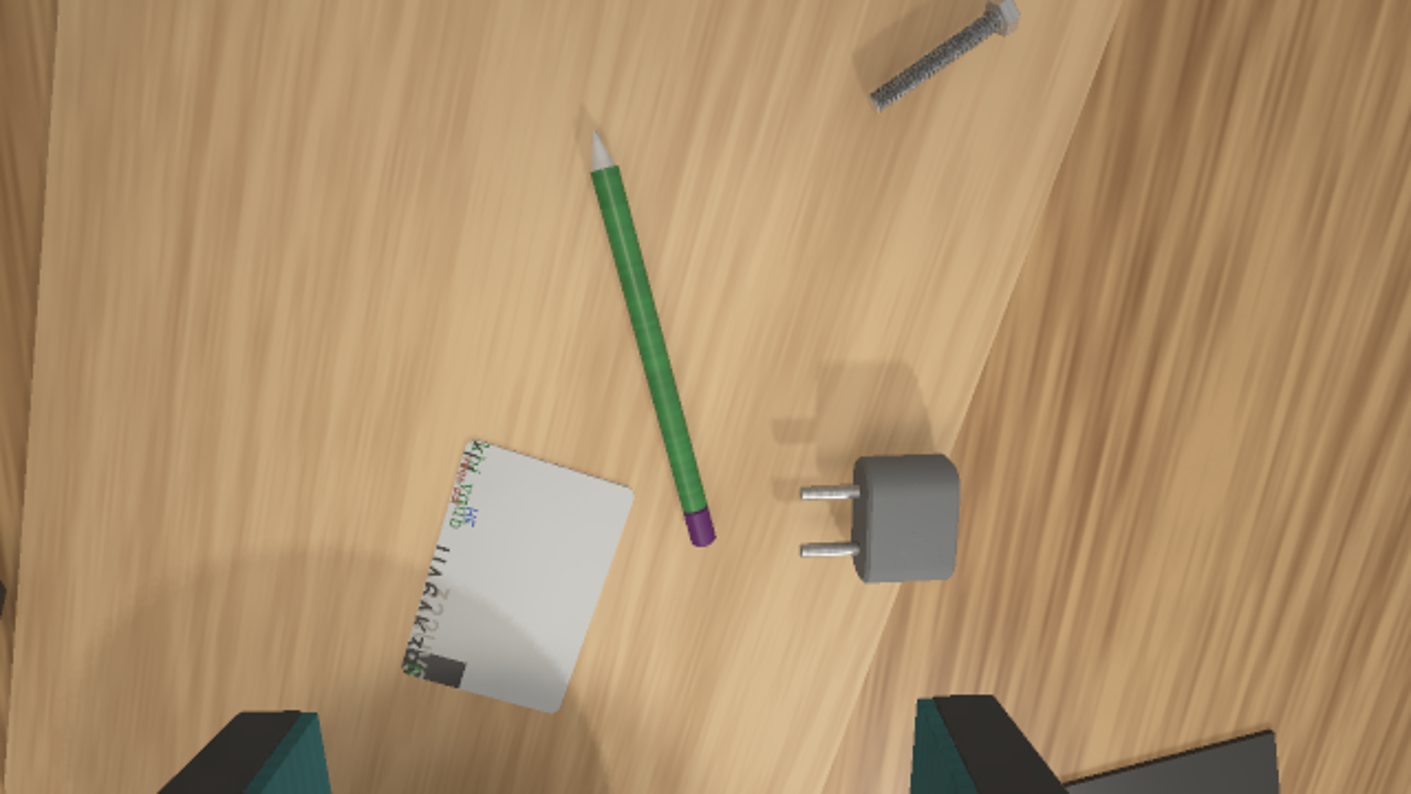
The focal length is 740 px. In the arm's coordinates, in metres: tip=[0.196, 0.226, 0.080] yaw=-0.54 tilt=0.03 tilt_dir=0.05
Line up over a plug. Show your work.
Plug: pixel (896, 517)
Spot straight below the gripper: (648, 467)
Error right in the image: about 0.073 m
Error up in the image: about -0.010 m
Image right, in the arm's axes = (cos(yaw), sin(yaw)) = (cos(-0.54), sin(-0.54)) = (0.858, -0.514)
Image up, in the arm's axes = (-sin(yaw), cos(yaw)) = (0.514, 0.858)
Move = error right * image right + error up * image up = 0.073 * (0.858, -0.514) + (-0.010) * (0.514, 0.858) = (0.057, -0.046) m
Goal = tip + move = (0.196, 0.226) + (0.057, -0.046) = (0.253, 0.180) m
Length of the move = sqrt(0.057^2 + (-0.046)^2) = 0.073 m
Lined up before moving (within 0.02 m)? 0.073 >= 0.02, so no
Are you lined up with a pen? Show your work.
Pen: pixel (651, 342)
Spot straight below the gripper: (648, 467)
Error right in the image: about 0.002 m
Error up in the image: about 0.041 m
Image right, in the arm's axes = (cos(yaw), sin(yaw)) = (cos(-0.54), sin(-0.54)) = (0.858, -0.514)
Image up, in the arm's axes = (-sin(yaw), cos(yaw)) = (0.514, 0.858)
Move = error right * image right + error up * image up = 0.002 * (0.858, -0.514) + 0.041 * (0.514, 0.858) = (0.023, 0.034) m
Goal = tip + move = (0.196, 0.226) + (0.023, 0.034) = (0.219, 0.260) m
Length of the move = sqrt(0.023^2 + 0.034^2) = 0.041 m
Lined up (within 0.02 m)? 0.041 >= 0.02, so no
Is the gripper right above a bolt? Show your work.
Bolt: pixel (949, 51)
Spot straight below the gripper: (648, 467)
Error right in the image: about 0.084 m
Error up in the image: about 0.119 m
Image right, in the arm's axes = (cos(yaw), sin(yaw)) = (cos(-0.54), sin(-0.54)) = (0.858, -0.514)
Image up, in the arm's axes = (-sin(yaw), cos(yaw)) = (0.514, 0.858)
Move = error right * image right + error up * image up = 0.084 * (0.858, -0.514) + 0.119 * (0.514, 0.858) = (0.133, 0.059) m
Goal = tip + move = (0.196, 0.226) + (0.133, 0.059) = (0.329, 0.285) m
Length of the move = sqrt(0.133^2 + 0.059^2) = 0.145 m
Lined up (within 0.02 m)? 0.145 >= 0.02, so no
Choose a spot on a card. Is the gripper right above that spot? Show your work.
Card: pixel (514, 576)
Spot straight below the gripper: (648, 467)
Error right in the image: about -0.043 m
Error up in the image: about -0.037 m
Image right, in the arm's axes = (cos(yaw), sin(yaw)) = (cos(-0.54), sin(-0.54)) = (0.858, -0.514)
Image up, in the arm's axes = (-sin(yaw), cos(yaw)) = (0.514, 0.858)
Move = error right * image right + error up * image up = -0.043 * (0.858, -0.514) + (-0.037) * (0.514, 0.858) = (-0.056, -0.010) m
Goal = tip + move = (0.196, 0.226) + (-0.056, -0.010) = (0.140, 0.216) m
Length of the move = sqrt((-0.056)^2 + (-0.010)^2) = 0.057 m
Lined up (within 0.02 m)? 0.057 >= 0.02, so no
